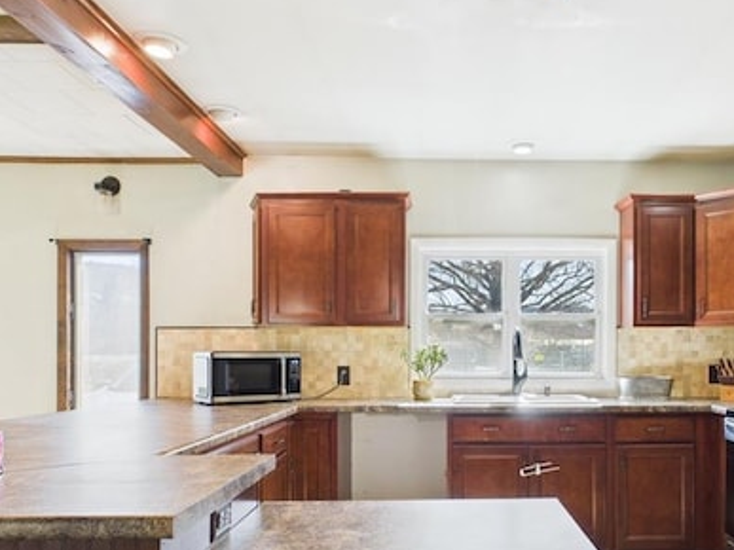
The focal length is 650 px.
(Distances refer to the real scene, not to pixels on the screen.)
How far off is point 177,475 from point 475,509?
690 mm

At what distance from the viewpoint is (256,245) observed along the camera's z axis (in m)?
4.19

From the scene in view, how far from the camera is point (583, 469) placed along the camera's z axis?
137 inches

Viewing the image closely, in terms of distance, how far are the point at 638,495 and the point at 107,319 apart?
11.8ft

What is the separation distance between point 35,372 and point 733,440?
14.1 feet

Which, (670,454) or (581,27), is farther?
(670,454)

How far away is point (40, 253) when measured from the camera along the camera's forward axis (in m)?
4.68

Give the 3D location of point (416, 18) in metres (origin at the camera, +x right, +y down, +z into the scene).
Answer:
(0.20, -0.97, 2.55)

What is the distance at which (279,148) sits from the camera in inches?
172

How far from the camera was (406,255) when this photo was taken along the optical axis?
4.28 m

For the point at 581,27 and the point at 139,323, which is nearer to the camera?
the point at 581,27

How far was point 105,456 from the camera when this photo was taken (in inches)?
75.1

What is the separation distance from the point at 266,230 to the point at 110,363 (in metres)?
1.50

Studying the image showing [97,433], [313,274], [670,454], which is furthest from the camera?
[313,274]

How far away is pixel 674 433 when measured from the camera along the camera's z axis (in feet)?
11.4

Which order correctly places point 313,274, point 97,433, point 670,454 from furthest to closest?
point 313,274, point 670,454, point 97,433

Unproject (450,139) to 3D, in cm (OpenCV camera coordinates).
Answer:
(52, -82, 402)

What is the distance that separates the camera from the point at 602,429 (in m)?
3.50

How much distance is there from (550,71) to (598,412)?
1.84m

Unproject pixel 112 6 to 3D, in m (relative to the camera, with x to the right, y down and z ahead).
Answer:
(-0.91, -0.98, 2.63)

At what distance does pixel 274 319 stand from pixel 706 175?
9.86 ft

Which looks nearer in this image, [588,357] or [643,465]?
[643,465]

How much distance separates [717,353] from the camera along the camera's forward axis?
404 cm
